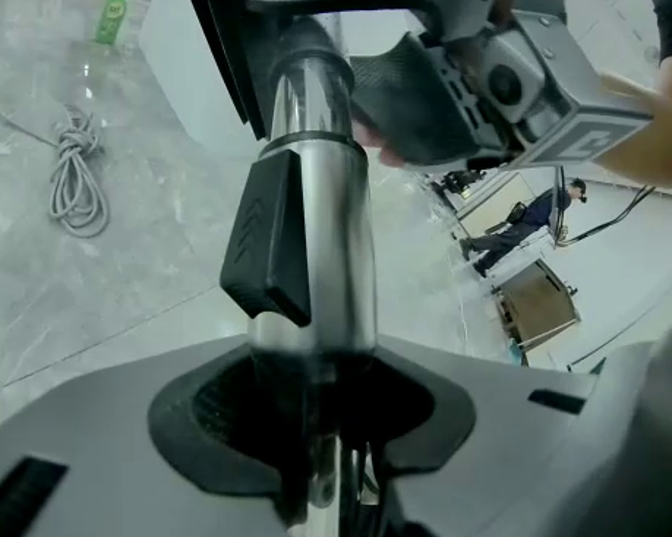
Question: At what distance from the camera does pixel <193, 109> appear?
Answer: About 373 mm from the camera.

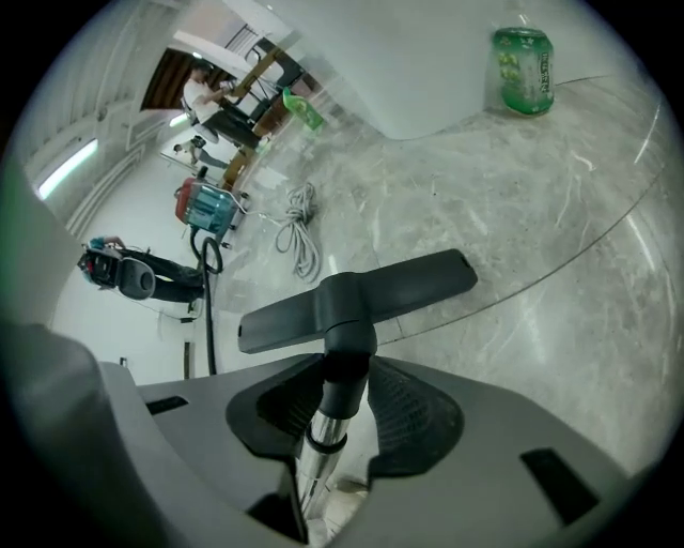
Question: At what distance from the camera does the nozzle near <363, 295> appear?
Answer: About 124 mm from the camera.

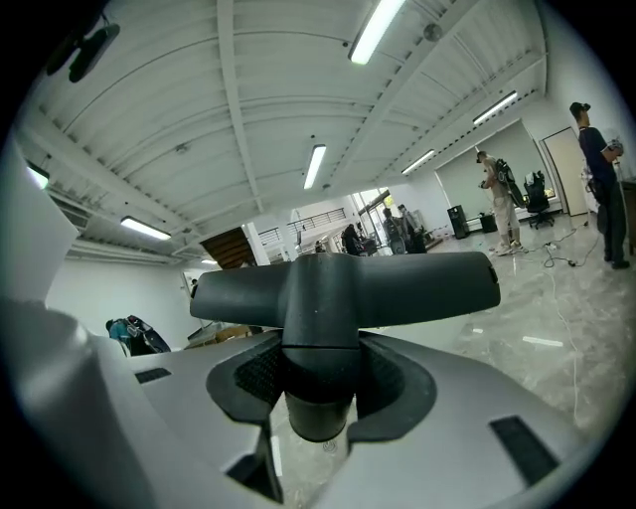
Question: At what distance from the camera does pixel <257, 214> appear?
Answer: About 3546 mm from the camera.

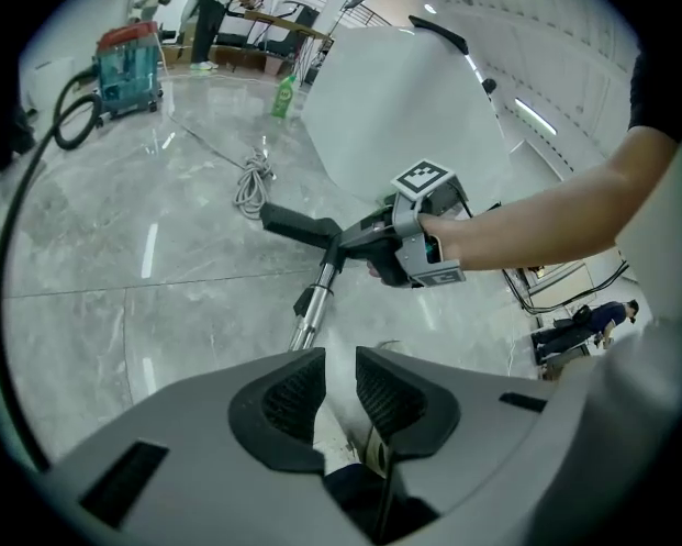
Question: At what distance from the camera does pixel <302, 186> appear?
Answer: About 485 mm from the camera.

